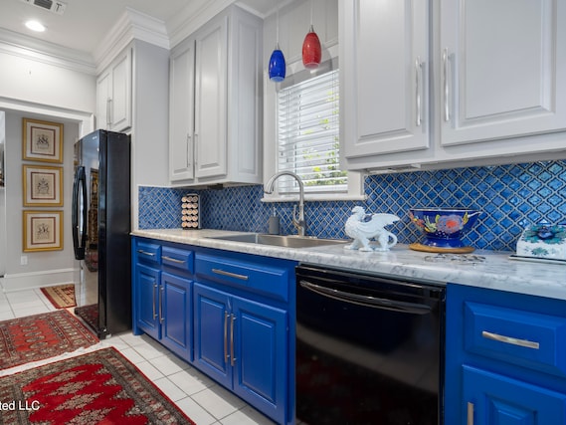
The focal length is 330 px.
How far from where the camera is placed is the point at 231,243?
1755mm

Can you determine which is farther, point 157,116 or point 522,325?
point 157,116

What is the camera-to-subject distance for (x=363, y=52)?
1.50 meters

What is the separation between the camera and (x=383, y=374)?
1140mm

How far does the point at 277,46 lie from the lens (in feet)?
7.15

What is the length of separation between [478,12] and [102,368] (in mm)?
2771

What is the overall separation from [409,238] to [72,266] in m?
4.77

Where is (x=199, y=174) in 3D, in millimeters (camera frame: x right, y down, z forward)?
(-678, -305, 2646)

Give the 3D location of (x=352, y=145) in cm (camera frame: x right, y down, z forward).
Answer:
(32, -31, 156)

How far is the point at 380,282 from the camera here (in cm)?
115

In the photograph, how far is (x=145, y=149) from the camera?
2.88 meters

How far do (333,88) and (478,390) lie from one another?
1757mm

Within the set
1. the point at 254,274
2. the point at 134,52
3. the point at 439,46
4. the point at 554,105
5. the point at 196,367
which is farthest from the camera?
the point at 134,52

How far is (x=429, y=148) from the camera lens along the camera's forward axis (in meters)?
1.35

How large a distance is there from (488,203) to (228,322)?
1390 mm

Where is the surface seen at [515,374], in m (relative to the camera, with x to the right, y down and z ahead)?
(0.62, 0.43, 0.90)

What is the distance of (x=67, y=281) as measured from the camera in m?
4.64

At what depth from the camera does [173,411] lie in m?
1.72

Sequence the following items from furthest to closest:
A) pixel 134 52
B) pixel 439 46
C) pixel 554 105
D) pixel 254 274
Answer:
pixel 134 52 → pixel 254 274 → pixel 439 46 → pixel 554 105

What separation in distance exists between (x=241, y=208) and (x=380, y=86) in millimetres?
1634

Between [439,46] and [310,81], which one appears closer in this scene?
[439,46]

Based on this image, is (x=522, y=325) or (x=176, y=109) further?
(x=176, y=109)

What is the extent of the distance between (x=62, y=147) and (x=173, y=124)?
2.72 m
